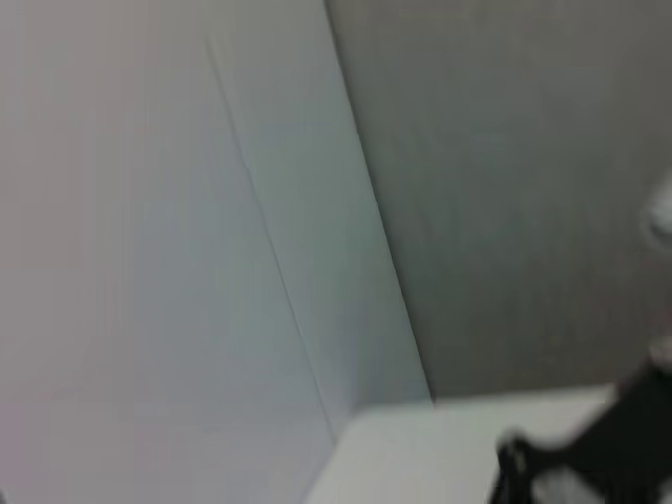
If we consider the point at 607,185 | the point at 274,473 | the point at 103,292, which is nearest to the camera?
the point at 103,292

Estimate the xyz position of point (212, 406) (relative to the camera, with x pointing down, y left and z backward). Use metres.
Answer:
(0.132, 0.100, -0.555)

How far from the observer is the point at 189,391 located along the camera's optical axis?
530mm

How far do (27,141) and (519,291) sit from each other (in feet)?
2.50

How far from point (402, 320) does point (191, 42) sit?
58.2 centimetres

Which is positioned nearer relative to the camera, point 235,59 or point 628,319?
point 235,59

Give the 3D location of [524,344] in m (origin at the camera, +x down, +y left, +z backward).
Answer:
(0.143, -0.308, -1.014)

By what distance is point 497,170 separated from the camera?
952 millimetres

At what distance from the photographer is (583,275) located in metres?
0.95

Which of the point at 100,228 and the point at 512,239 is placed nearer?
the point at 100,228

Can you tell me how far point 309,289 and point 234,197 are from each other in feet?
0.55

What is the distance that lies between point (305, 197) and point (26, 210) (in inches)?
16.20

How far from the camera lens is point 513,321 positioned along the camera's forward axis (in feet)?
3.31

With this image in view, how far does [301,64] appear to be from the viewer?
0.84 meters

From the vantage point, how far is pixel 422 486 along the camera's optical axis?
0.63 metres

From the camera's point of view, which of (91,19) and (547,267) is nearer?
(91,19)

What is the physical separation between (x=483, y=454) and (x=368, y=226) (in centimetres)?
41.0

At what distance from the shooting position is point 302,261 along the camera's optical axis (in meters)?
0.75

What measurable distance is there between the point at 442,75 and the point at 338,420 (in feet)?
1.69

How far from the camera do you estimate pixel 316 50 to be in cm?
89.6

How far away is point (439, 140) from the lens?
0.97m

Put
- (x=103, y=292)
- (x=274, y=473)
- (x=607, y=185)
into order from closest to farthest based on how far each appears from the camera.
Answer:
1. (x=103, y=292)
2. (x=274, y=473)
3. (x=607, y=185)

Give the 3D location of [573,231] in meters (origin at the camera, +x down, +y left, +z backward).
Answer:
(-0.034, -0.356, -0.938)
